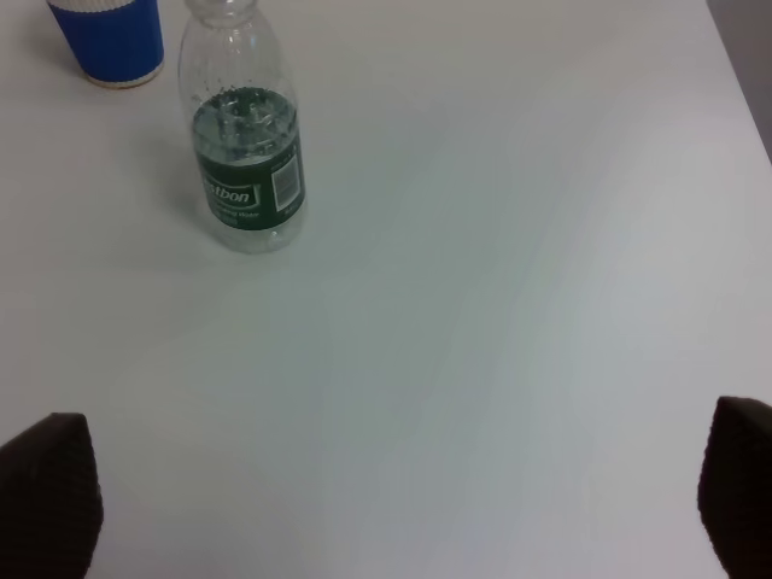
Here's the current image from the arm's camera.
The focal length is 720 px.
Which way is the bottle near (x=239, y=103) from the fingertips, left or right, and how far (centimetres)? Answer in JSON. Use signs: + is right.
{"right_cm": -7.5}
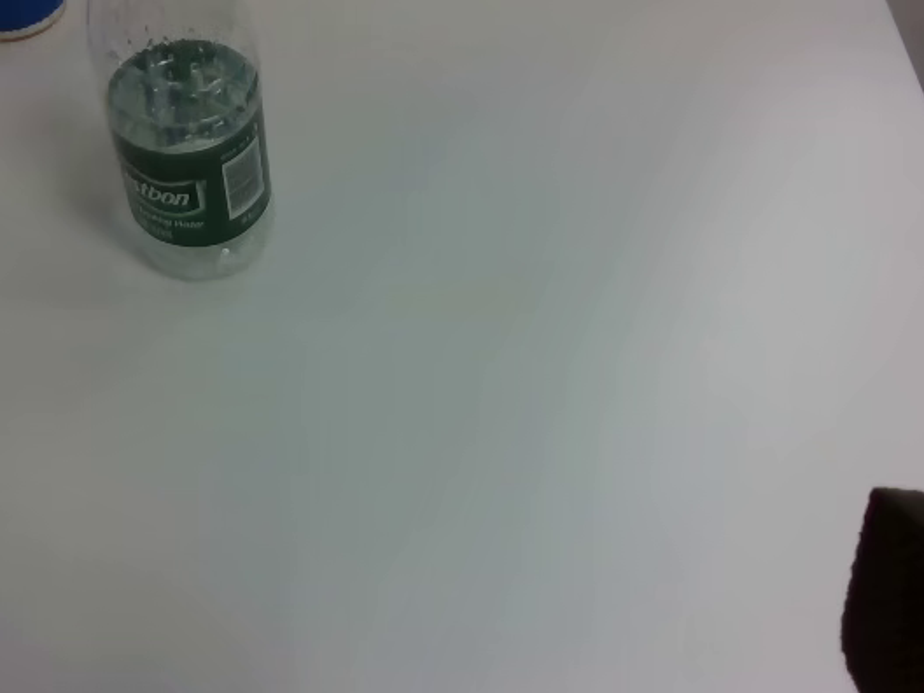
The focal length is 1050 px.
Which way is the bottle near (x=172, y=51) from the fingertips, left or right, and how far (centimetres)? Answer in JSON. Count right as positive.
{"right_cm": -7.6}
